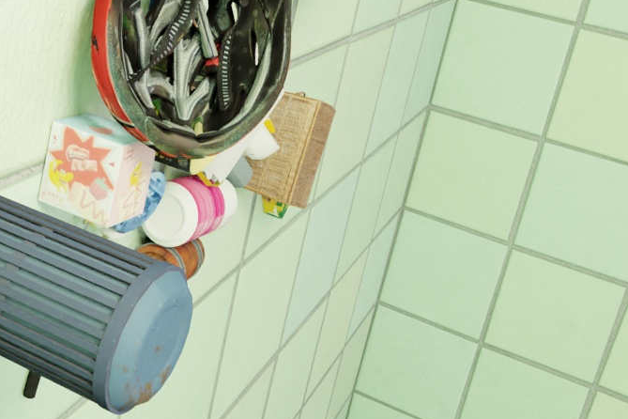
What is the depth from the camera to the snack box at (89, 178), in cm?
94.2
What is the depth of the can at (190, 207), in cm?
121.9
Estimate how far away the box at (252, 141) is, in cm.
120.5
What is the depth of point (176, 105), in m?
1.031
